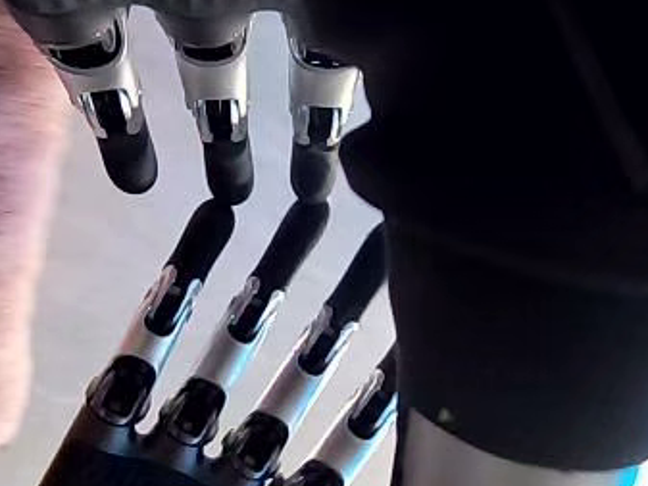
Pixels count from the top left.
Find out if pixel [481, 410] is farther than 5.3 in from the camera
no

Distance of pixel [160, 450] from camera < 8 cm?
no

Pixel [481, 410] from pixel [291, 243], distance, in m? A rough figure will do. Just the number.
0.12

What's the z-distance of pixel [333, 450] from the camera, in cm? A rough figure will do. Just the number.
15

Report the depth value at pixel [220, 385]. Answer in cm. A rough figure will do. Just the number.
16

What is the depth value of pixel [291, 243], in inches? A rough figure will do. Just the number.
7

